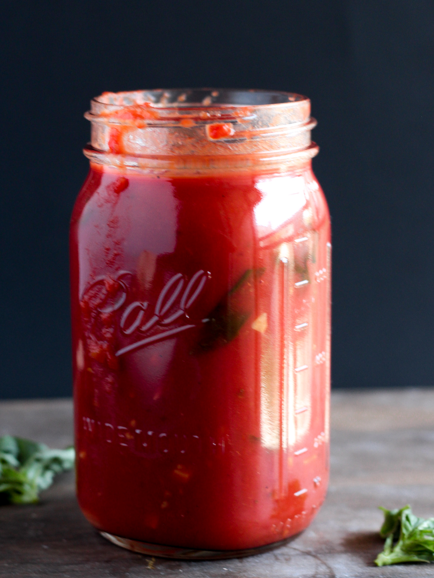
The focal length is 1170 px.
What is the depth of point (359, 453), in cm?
55.4
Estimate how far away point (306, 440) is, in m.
0.452
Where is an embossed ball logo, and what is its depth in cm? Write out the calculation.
Pixel: (138, 312)
Endpoints: (85, 327), (199, 295)
Size in the image = sqrt((199 - 85)^2 + (327 - 295)^2) = 118 px
Real size ≈ 4.3 cm
Depth = focal length * real size / size in the image = 1170 * 4.3 / 118 = 42.6 cm
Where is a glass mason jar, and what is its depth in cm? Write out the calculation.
Pixel: (199, 321)
Endpoints: (199, 89), (199, 558)
Size in the image = 558 - 89 = 469 px
Real size ≈ 17.2 cm
Depth = focal length * real size / size in the image = 1170 * 17.2 / 469 = 42.9 cm
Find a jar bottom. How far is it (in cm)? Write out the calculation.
Pixel: (188, 551)
Endpoints: (101, 535), (295, 537)
Size in the image = sqrt((295 - 101)^2 + (537 - 535)^2) = 194 px
Real size ≈ 7.4 cm
Depth = focal length * real size / size in the image = 1170 * 7.4 / 194 = 44.6 cm
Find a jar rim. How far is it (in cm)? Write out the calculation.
Pixel: (200, 126)
Endpoints: (91, 126), (315, 123)
Size in the image = sqrt((315 - 91)^2 + (126 - 123)^2) = 224 px
Real size ≈ 8.1 cm
Depth = focal length * real size / size in the image = 1170 * 8.1 / 224 = 42.3 cm
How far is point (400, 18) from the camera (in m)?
0.594
